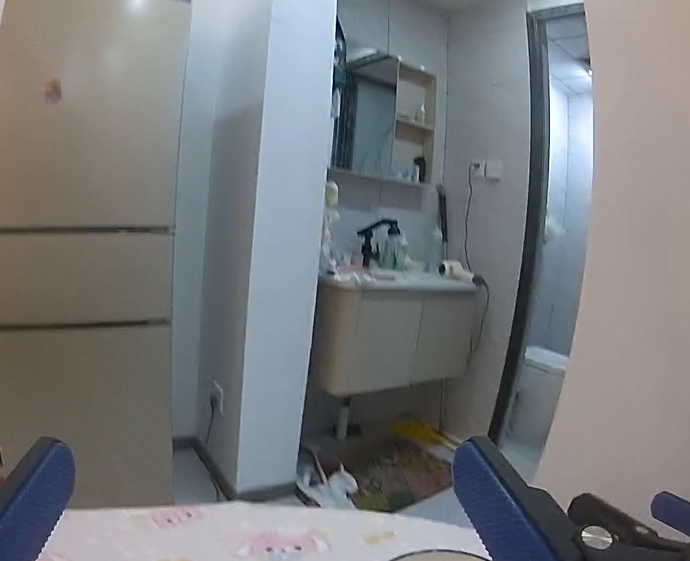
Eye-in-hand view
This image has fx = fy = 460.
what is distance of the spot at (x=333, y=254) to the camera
About 76.1in

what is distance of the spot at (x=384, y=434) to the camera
About 87.1in

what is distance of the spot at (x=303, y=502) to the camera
About 61.4in

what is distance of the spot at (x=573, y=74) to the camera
About 102.6in

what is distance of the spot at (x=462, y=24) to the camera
About 84.8in

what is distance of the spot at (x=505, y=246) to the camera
About 79.7in

